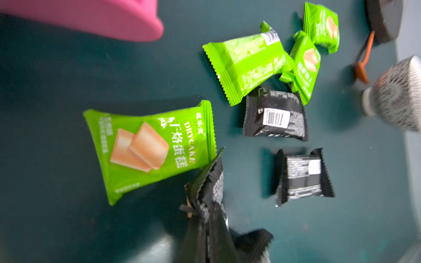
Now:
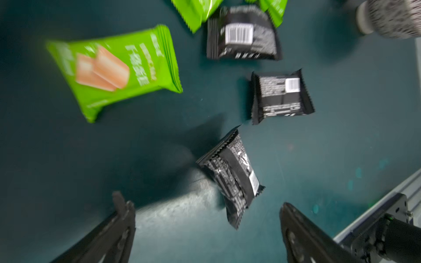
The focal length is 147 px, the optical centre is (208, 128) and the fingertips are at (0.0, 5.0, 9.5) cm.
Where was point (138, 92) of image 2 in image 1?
[173, 173]
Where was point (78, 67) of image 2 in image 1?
[116, 143]
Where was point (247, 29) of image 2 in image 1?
[284, 114]
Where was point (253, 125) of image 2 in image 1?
[277, 206]
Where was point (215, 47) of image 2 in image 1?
[251, 124]
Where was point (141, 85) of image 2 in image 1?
[178, 167]
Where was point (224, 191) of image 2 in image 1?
out of view
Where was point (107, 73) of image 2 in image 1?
[146, 151]
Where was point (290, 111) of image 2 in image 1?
[312, 193]
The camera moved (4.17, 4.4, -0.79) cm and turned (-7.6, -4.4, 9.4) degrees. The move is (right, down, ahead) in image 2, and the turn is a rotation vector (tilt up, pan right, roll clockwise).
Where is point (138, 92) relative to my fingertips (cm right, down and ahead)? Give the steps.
Same point in image 1: (173, 173)
Lens distortion: small
With the camera's turn undone = (173, 173) rotated by (7.6, 4.4, -9.4) degrees = (192, 156)
Shift in y = 156 - 92 = 64 px
Pixels from centre = 156 - 128 = 28 px
Depth = (focal length × move down - pixels from centre × move ahead) / shift = (147 × 4.4 - 28 × (-0.79)) / 64 = (646.8 - (-22.12)) / 64 = 668.92 / 64 = 10.5 cm
Right of the camera ≈ -5.0 cm
Down from the camera ≈ -2.4 cm
From the fingertips = (right, down, depth) - fingertips = (-5.0, -2.4, 10.5) - (0.0, 5.0, 9.5) = (-5.0, -7.4, 1.0) cm
Is that point where the fingertips would close? no
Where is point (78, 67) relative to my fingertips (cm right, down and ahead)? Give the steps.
Same point in image 1: (116, 143)
Lens distortion: small
With the camera's turn undone = (116, 143) rotated by (7.6, 4.4, -9.4) degrees = (134, 136)
Shift in y = 136 - 67 = 69 px
Pixels from centre = 136 - 128 = 8 px
Depth = (focal length × move down - pixels from centre × move ahead) / shift = (147 × 4.4 - 8 × (-0.79)) / 69 = (646.8 - (-6.32)) / 69 = 653.12 / 69 = 9.5 cm
Right of the camera ≈ -8.4 cm
Down from the camera ≈ -3.7 cm
From the fingertips = (right, down, depth) - fingertips = (-8.4, -3.7, 9.5) - (0.0, 5.0, 9.5) = (-8.4, -8.7, 0.0) cm
Is that point where the fingertips would close? no
